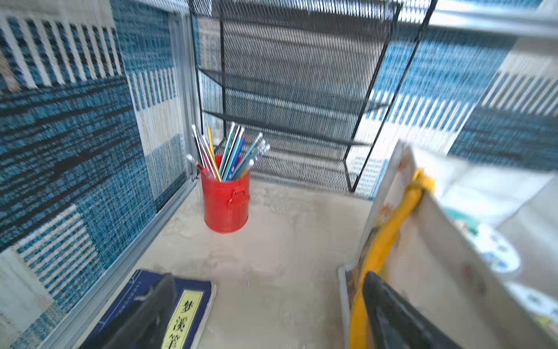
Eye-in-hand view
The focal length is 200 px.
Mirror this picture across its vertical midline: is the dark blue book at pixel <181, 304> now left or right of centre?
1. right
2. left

1

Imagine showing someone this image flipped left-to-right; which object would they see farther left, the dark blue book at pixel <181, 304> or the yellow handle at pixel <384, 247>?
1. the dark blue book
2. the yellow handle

2

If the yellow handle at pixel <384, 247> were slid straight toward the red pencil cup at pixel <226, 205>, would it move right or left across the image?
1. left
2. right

1

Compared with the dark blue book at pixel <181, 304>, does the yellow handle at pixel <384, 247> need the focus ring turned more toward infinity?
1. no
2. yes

1

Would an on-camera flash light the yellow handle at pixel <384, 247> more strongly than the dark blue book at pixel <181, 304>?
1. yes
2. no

1

